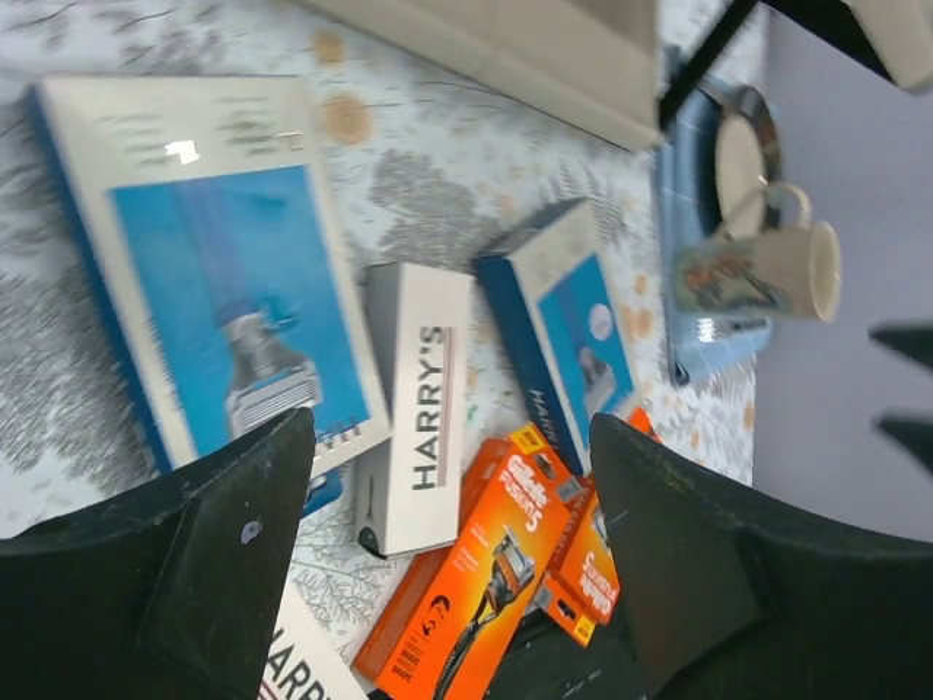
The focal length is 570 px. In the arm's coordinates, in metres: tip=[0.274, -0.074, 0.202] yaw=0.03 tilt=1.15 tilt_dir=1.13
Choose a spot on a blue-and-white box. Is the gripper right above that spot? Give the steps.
Blue-and-white box: at (543, 276)
Spot straight below the gripper: (220, 410)
Gap right in the image ~ 0.219 m
Gap up in the image ~ 0.091 m
Image right, in the arm's axes = (cos(yaw), sin(yaw)) = (cos(0.03), sin(0.03)) = (1.000, 0.030)
Image up, in the arm's axes = (-sin(yaw), cos(yaw)) = (-0.030, 1.000)
Move = gap right * image right + gap up * image up = 0.219 * (1.000, 0.030) + 0.091 * (-0.030, 1.000) = (0.216, 0.098) m
Target = tip + move = (0.274, -0.074) + (0.216, 0.098) = (0.490, 0.024) m
Length of the move = sqrt(0.216**2 + 0.098**2) = 0.237 m
Lined up (within 0.02 m)? 0.237 >= 0.02, so no
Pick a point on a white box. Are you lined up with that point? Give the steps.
White box: at (419, 306)
Spot straight below the gripper: (220, 410)
Gap right in the image ~ 0.111 m
Gap up in the image ~ 0.058 m
Image right, in the arm's axes = (cos(yaw), sin(yaw)) = (cos(0.03), sin(0.03)) = (1.000, 0.030)
Image up, in the arm's axes = (-sin(yaw), cos(yaw)) = (-0.030, 1.000)
Move = gap right * image right + gap up * image up = 0.111 * (1.000, 0.030) + 0.058 * (-0.030, 1.000) = (0.109, 0.061) m
Target = tip + move = (0.274, -0.074) + (0.109, 0.061) = (0.383, -0.013) m
Length of the move = sqrt(0.109**2 + 0.061**2) = 0.125 m
Lined up (within 0.02 m)? 0.125 >= 0.02, so no
